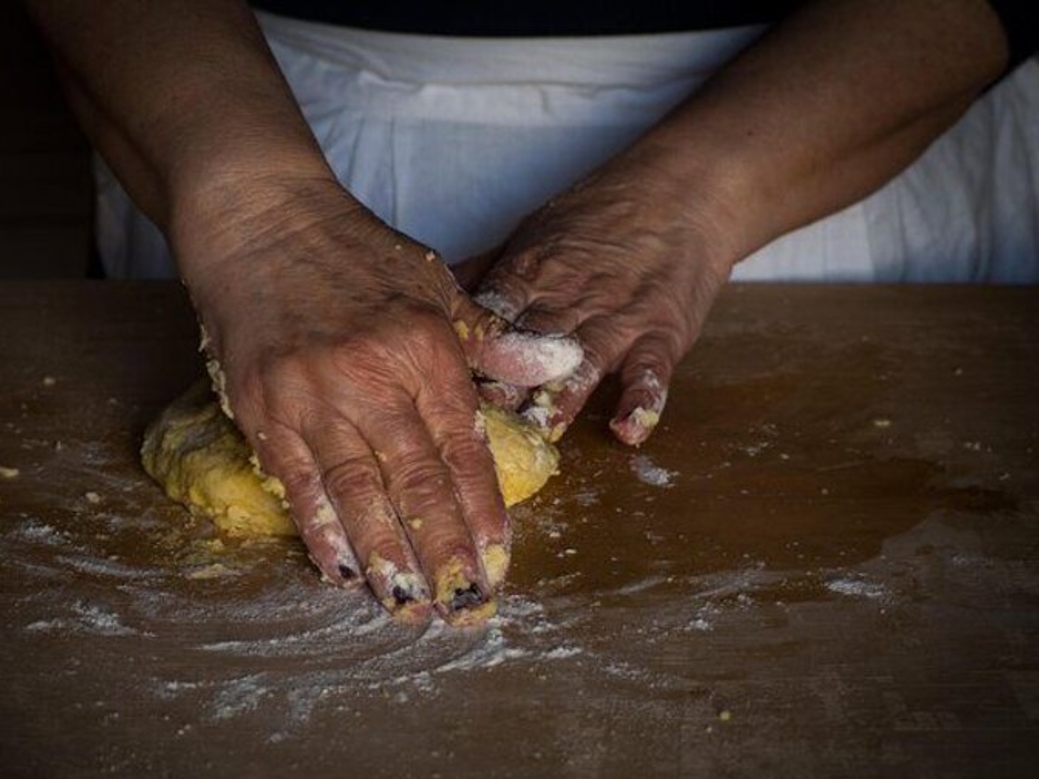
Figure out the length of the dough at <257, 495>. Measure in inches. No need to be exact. 6 in
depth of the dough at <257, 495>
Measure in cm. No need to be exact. 93 cm
